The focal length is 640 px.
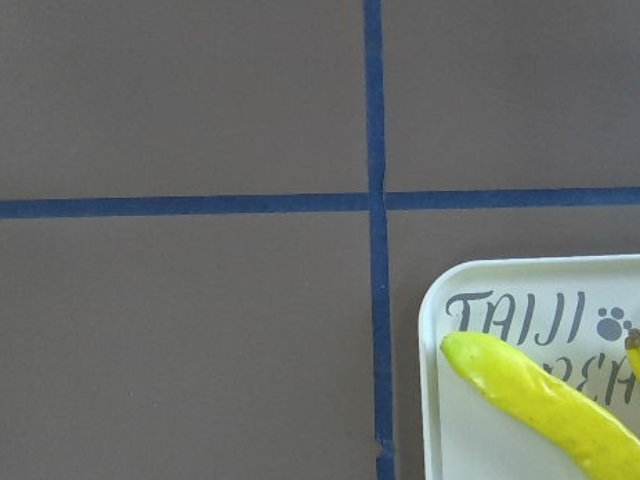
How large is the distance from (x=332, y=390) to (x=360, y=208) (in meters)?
0.102

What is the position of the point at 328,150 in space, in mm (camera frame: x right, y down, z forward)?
(5, -49, 357)

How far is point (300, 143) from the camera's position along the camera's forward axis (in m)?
0.357

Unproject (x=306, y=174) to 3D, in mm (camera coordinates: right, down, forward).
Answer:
(-7, -36, 356)

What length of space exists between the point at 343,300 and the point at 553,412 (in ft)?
0.406

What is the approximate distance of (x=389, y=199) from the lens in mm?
356

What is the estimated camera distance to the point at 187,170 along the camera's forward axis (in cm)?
35.6

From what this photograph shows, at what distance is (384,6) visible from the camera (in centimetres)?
36.3

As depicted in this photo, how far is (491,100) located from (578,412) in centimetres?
17.5

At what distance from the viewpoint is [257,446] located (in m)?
0.347

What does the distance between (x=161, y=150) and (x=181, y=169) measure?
0.050 ft

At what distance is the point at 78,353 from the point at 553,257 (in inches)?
10.32

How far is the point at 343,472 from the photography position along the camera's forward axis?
0.346 meters

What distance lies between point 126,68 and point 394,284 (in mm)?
187

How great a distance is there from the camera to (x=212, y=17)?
0.361m

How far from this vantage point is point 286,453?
0.347 metres

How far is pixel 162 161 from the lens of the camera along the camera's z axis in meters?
0.356

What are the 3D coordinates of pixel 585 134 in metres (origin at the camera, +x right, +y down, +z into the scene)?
(0.149, -0.059, 0.360)
